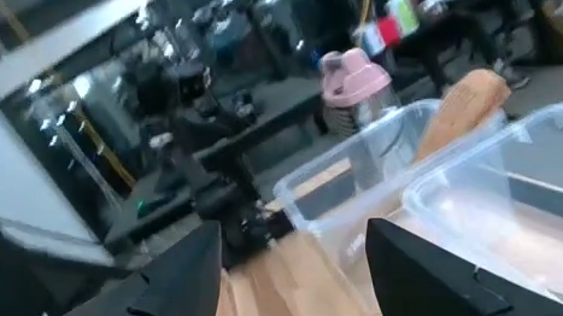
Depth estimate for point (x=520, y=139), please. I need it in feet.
around 1.3 feet

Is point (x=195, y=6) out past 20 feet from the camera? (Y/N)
N

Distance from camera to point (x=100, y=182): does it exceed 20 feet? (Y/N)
N

